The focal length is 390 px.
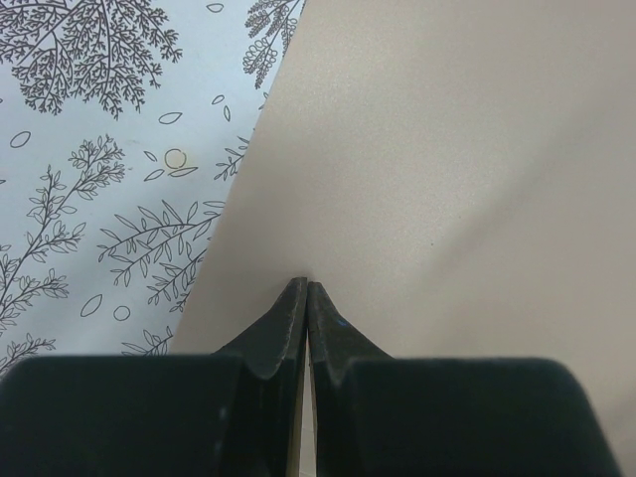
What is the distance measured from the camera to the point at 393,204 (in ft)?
0.48

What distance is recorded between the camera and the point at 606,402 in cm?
17.7

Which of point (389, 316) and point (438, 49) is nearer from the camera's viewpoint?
point (438, 49)

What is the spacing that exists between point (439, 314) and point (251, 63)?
12.0cm

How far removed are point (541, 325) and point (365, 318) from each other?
77 mm

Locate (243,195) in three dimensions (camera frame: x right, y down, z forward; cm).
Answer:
(-2.4, -1.7, 14.2)

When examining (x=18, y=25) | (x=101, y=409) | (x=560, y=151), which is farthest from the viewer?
(x=560, y=151)

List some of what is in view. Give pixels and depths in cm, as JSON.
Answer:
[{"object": "open tan-brown cardboard folder", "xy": [447, 149], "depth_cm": 14.4}]

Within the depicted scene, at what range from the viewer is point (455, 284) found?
0.16 metres

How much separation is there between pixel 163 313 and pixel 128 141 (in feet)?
0.21

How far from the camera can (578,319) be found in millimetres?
166

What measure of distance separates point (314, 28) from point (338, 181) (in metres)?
0.05

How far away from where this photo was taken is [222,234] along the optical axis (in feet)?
0.47

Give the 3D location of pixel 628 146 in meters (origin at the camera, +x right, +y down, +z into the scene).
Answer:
(0.124, -0.037, 0.149)

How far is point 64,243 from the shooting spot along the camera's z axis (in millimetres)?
140

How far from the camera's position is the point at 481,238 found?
154 mm

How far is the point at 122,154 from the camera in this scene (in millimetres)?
136

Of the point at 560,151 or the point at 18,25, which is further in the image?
the point at 560,151
